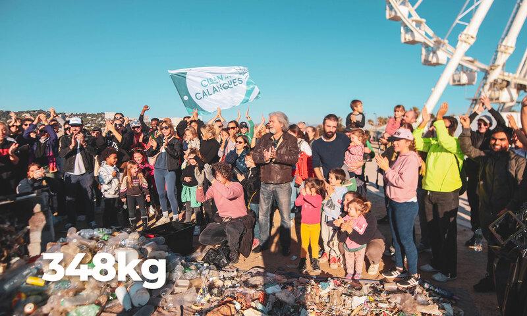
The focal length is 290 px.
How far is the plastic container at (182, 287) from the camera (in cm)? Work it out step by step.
Edge pixels: (173, 285), (190, 285)
Real size ≈ 21.3 cm
Apparent size = 190 - 173 = 17 px
Distance = focal length × real size / apparent size = 290 × 21.3 / 17 = 363.4 cm
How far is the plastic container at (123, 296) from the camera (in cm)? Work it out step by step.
Edge pixels: (118, 286), (129, 310)
Real size ≈ 30.3 cm
Apparent size = √((129 - 118)² + (310 - 286)²) = 26 px
Distance = focal length × real size / apparent size = 290 × 30.3 / 26 = 338.0 cm
